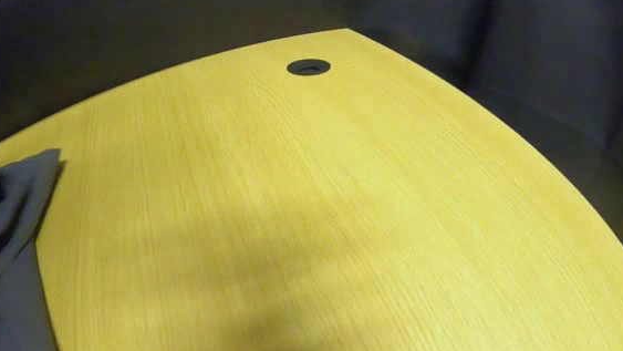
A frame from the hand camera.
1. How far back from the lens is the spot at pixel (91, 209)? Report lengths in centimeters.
Along the camera's viewing axis, the spot at pixel (91, 209) is 29.5 centimeters out.
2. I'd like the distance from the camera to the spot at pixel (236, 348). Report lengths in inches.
The spot at pixel (236, 348) is at a depth of 7.4 inches.
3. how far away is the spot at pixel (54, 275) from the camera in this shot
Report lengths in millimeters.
The spot at pixel (54, 275) is at a depth of 235 millimeters.
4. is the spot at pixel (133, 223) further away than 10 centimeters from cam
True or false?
true
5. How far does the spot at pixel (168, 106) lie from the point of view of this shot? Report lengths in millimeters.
The z-distance from the camera to the spot at pixel (168, 106) is 432 millimeters.
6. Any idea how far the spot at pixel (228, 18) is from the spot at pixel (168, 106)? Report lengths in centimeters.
In the real scene, the spot at pixel (228, 18) and the spot at pixel (168, 106) are separated by 19.4 centimeters, point to point.
